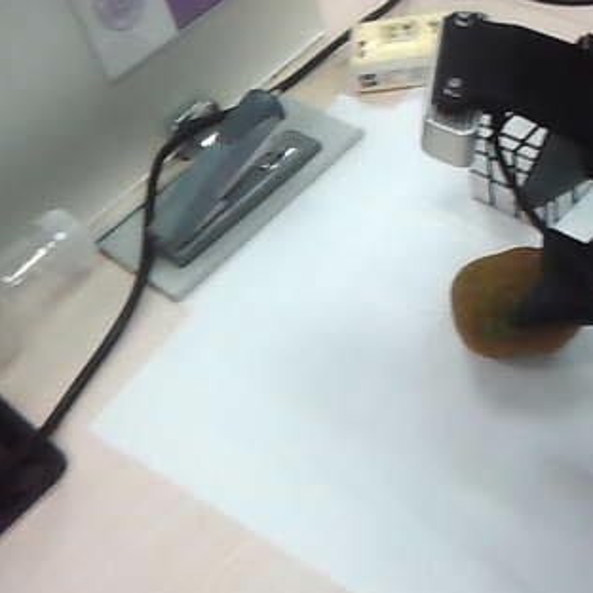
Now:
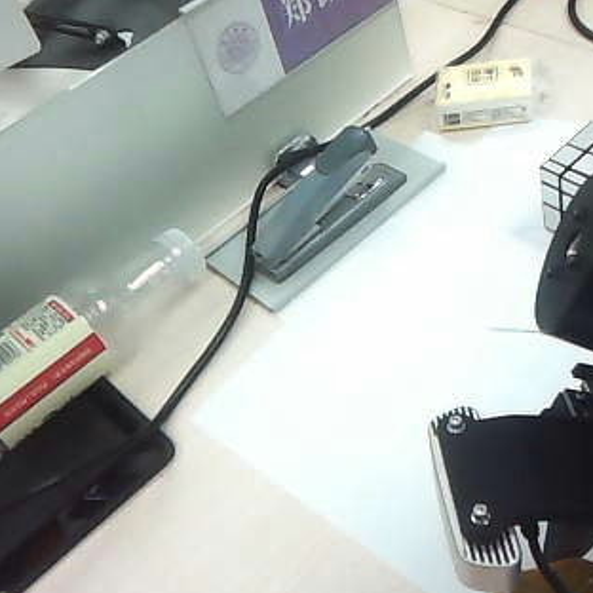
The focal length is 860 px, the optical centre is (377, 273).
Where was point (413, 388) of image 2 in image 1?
[335, 379]
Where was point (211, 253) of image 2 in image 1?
[103, 237]
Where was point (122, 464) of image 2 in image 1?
[6, 481]
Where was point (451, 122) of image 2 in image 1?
[367, 84]
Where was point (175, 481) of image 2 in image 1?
[69, 499]
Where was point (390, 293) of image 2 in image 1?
[306, 274]
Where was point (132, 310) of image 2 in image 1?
[11, 305]
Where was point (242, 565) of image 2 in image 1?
[146, 592]
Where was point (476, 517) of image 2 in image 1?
moved
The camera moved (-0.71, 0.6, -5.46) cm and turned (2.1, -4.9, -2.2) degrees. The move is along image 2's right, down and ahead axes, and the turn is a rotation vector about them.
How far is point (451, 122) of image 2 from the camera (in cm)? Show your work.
Match in image 1: (367, 84)
Lens distortion: small
Without the rotation = (367, 84) rotated by (-2.1, 4.9, 2.2) degrees = (447, 117)
Disparity in y = 117 - 122 = -5 px, too small to triangulate
Depth: about 70.2 cm
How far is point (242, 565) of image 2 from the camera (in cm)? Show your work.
Match in image 1: (146, 592)
Lens distortion: small
Without the rotation = (146, 592) rotated by (-2.1, 4.9, 2.2) degrees = (208, 614)
Disparity in y = 614 - 565 = 49 px
Pixels from centre = 614 - 273 = 341 px
Depth = (focal length * move down - pixels from centre * move ahead) / disparity = (860 * 0.6 - 341 * (-5.46)) / 49 = (516 - (-1861.86)) / 49 = 2377.86 / 49 = 48.5 cm
